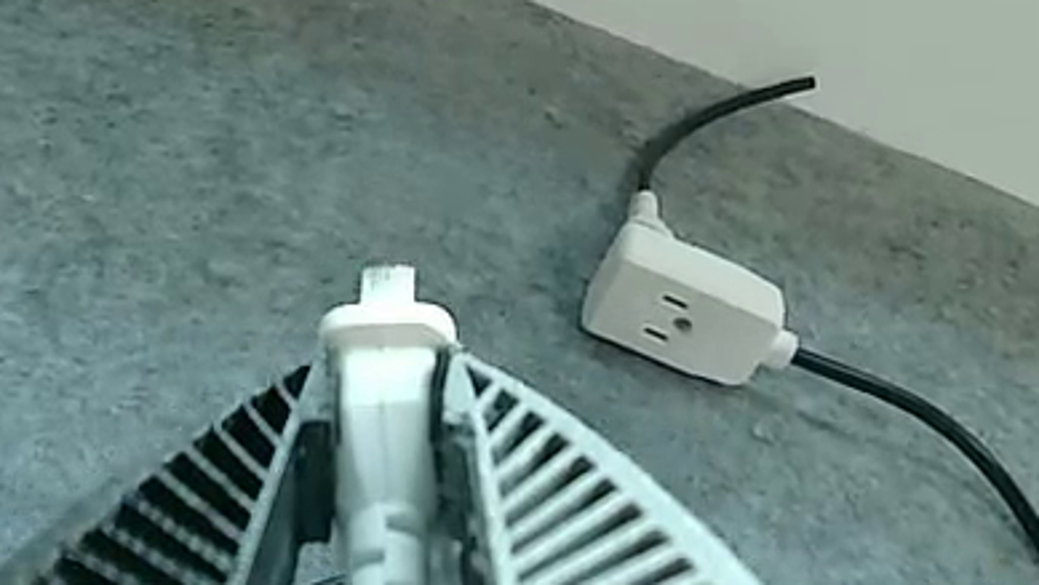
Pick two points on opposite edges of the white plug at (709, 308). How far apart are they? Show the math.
True size ≈ 5.5 cm
Edge pixels: (607, 256), (792, 352)
Apparent size = √((792 - 607)² + (352 - 256)²) = 208 px
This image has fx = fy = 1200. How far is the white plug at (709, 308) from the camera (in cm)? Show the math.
Depth = focal length × true size / apparent size = 1200 × 5.5 / 208 = 31.7 cm
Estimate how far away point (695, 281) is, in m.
0.313
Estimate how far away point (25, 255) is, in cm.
30.0
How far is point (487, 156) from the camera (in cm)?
39.9
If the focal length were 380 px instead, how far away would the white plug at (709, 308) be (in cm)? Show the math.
Depth = focal length × true size / apparent size = 380 × 5.5 / 208 = 10.0 cm
